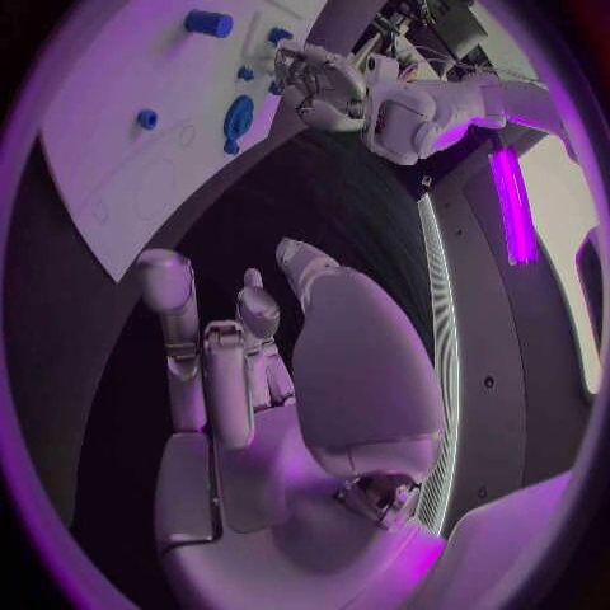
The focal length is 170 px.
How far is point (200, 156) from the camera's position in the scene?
18.5 cm

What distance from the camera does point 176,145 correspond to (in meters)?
0.132

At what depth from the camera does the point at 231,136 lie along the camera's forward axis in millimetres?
205

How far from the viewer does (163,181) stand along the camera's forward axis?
0.146m

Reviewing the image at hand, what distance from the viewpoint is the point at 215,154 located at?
0.704 ft
